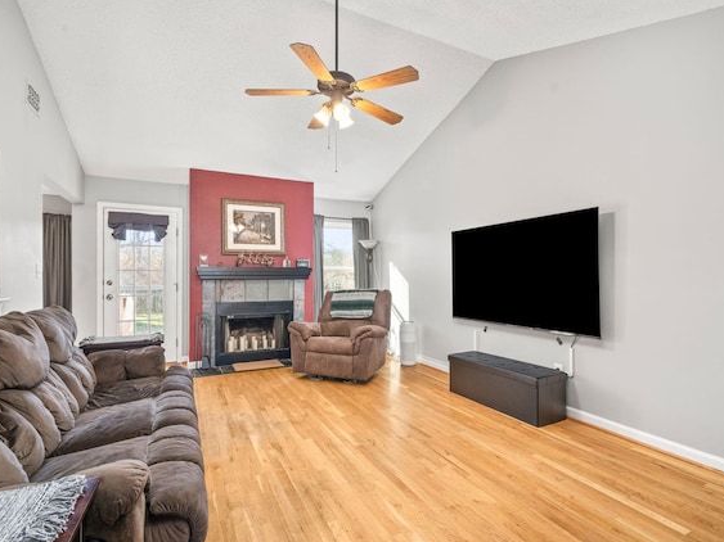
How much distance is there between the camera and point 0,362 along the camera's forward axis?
163 cm

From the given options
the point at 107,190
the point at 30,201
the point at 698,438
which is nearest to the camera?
the point at 698,438

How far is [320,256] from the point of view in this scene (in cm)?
648

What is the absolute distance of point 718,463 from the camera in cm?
236

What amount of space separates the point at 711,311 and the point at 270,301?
4.78 meters

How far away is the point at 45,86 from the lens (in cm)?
352

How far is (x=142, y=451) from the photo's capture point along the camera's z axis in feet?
5.64

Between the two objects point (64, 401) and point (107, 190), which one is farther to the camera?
point (107, 190)

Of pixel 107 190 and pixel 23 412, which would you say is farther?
pixel 107 190

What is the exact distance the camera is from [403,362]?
5.14 m

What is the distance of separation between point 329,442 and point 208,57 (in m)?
3.45

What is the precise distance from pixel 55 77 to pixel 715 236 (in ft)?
17.7

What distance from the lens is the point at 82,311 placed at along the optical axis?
16.8ft

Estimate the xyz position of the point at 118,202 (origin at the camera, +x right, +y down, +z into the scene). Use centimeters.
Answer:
(-326, -92, 525)

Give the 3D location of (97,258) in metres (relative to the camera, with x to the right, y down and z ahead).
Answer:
(-3.47, -0.16, 5.14)

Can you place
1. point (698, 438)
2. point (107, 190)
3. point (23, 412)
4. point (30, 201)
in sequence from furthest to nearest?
point (107, 190) > point (30, 201) > point (698, 438) > point (23, 412)

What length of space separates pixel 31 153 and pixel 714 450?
5389mm

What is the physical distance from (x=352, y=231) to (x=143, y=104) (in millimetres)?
3530

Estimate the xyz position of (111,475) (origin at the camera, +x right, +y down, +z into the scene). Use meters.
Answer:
(-0.75, 0.62, 1.18)

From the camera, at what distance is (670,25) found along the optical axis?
2576mm

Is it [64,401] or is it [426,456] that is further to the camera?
[426,456]

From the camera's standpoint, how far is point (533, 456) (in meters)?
2.58

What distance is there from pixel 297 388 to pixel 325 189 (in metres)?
3.27
